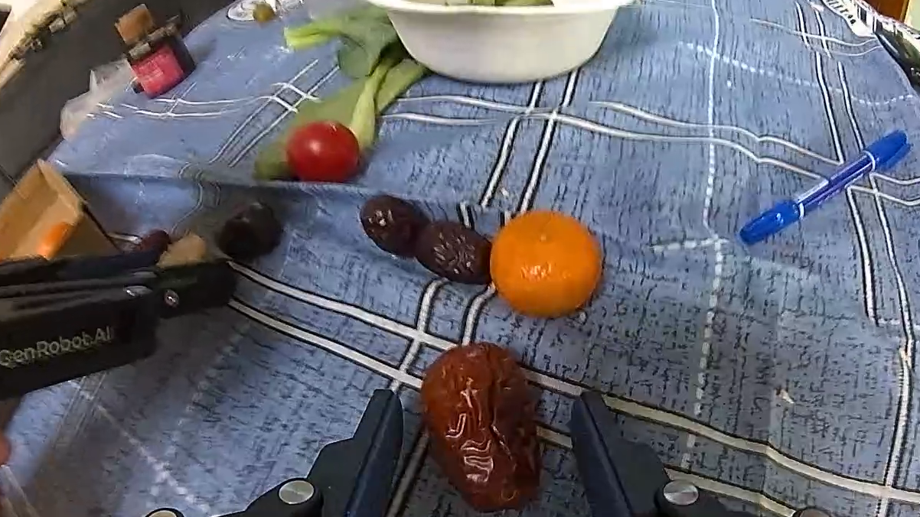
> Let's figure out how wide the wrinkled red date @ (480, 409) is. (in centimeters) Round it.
3
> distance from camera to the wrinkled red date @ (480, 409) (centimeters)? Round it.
11
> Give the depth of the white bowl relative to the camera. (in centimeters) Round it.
19
